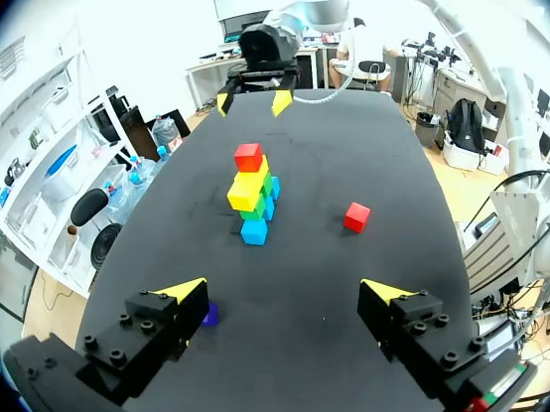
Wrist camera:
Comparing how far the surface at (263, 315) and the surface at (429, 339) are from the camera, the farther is the surface at (263, 315).
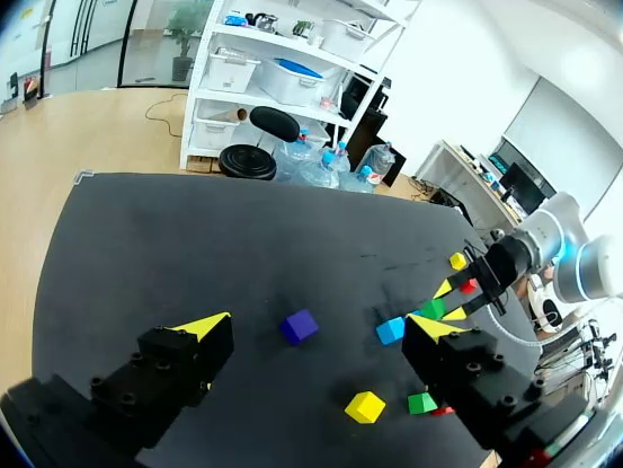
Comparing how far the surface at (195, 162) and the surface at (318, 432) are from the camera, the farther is the surface at (195, 162).
